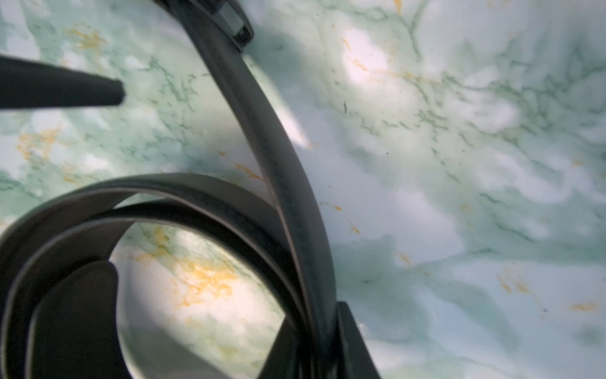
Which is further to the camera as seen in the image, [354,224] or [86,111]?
[86,111]

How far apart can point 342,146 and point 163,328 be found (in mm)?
134

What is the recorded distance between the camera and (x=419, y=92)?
0.09m

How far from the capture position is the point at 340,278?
10.6 centimetres

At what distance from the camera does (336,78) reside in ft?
0.32

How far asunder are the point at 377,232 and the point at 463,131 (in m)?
0.05

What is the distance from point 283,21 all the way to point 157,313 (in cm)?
15.3

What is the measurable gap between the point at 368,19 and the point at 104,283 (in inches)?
7.02

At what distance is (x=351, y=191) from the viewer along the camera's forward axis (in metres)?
0.10

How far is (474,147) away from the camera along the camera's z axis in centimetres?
9.0

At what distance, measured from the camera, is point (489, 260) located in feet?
0.30

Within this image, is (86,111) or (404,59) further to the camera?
(86,111)

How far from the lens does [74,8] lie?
121 millimetres

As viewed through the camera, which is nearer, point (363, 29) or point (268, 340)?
point (363, 29)

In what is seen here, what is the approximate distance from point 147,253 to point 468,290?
0.519 feet

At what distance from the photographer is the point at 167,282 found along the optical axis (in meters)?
0.13

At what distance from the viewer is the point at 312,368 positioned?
0.239ft

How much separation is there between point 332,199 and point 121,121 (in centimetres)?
11.6

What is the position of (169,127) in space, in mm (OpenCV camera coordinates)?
(-67, -29, 117)

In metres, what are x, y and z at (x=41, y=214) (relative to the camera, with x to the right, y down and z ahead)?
(-0.099, 0.009, 0.090)

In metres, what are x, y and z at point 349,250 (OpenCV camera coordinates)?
(0.022, 0.026, 0.105)
